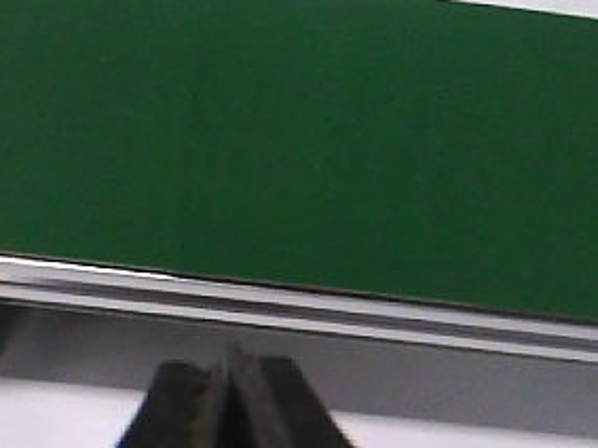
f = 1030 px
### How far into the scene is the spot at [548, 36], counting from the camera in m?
0.421 m

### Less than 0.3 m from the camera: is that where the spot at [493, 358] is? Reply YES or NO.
NO

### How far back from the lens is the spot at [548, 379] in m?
0.409 m

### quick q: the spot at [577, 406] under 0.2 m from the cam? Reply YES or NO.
NO

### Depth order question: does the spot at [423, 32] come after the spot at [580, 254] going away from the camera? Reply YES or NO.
YES

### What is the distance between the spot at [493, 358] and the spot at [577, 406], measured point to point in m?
0.035 m

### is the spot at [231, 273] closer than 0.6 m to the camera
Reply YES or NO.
YES

